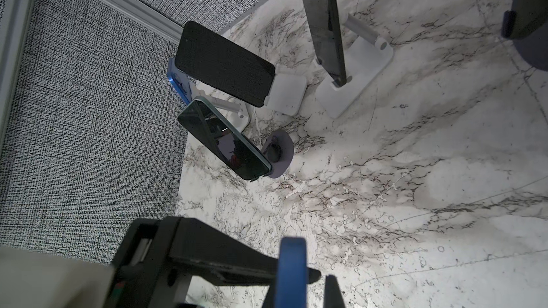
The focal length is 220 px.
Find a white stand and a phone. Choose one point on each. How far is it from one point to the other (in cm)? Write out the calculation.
White stand: pixel (367, 56), depth: about 29.3 cm
Phone: pixel (201, 119), depth: about 29.9 cm
Offset in the image plane: about 24.3 cm
Depth offset = 29.9 - 29.3 = 0.6 cm
Straight-line distance = sqrt(offset in the image plane^2 + depth offset^2) = sqrt(24.3^2 + 0.6^2) = 24.3 cm
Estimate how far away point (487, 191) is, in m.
0.20
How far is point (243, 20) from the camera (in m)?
0.56
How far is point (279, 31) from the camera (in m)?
0.45
